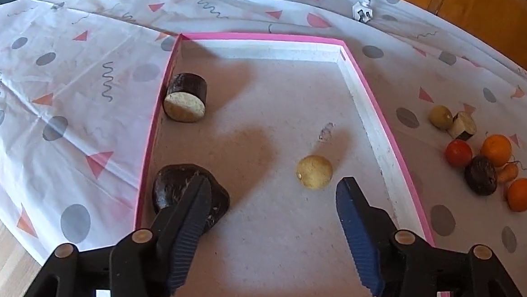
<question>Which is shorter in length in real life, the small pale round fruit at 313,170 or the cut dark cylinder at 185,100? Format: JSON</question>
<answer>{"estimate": "small pale round fruit"}</answer>
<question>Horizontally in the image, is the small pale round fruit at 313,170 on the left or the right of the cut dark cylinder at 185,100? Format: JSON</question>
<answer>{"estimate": "right"}</answer>
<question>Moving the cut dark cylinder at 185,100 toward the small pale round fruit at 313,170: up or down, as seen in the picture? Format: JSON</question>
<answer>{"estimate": "down"}</answer>
